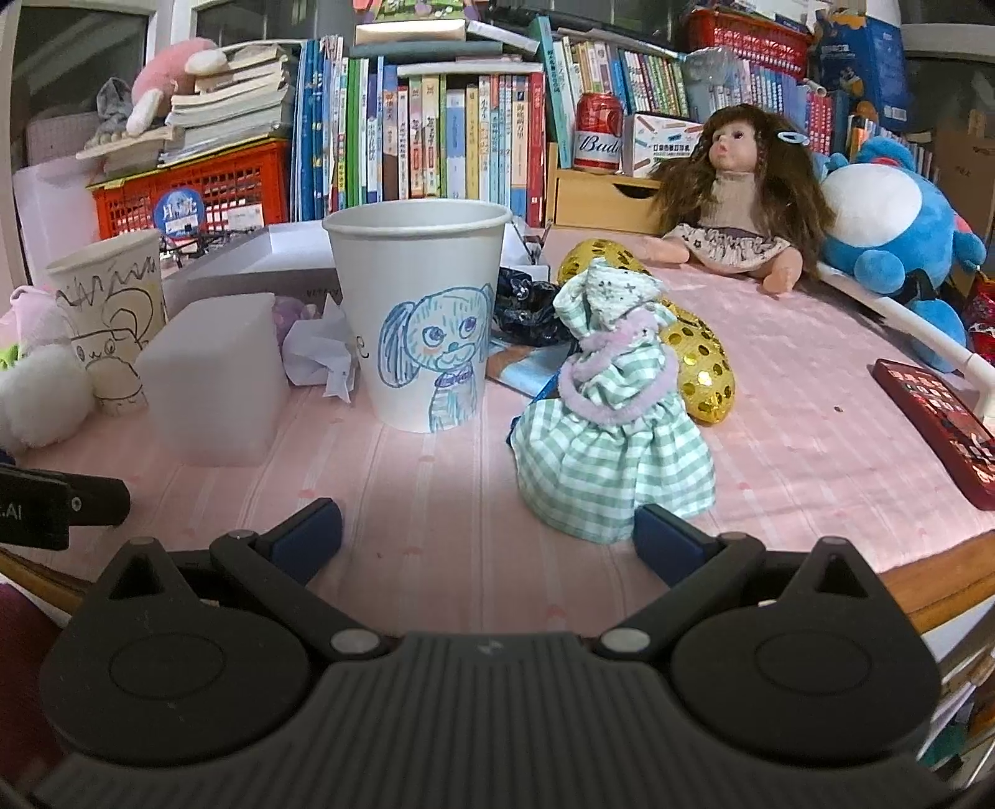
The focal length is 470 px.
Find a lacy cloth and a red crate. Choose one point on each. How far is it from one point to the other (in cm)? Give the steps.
Lacy cloth: at (602, 450), depth ≈ 15.1 cm
Red crate: at (243, 178), depth ≈ 54.3 cm
Offset across the image ≈ 51.2 cm
Depth offset = 54.3 − 15.1 = 39.2 cm
Total distance = √(offset across the image² + depth offset²) = √(51.2² + 39.2²) = 64.5 cm
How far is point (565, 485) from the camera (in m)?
0.151
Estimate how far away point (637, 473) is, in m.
0.151
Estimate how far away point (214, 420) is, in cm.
16.0
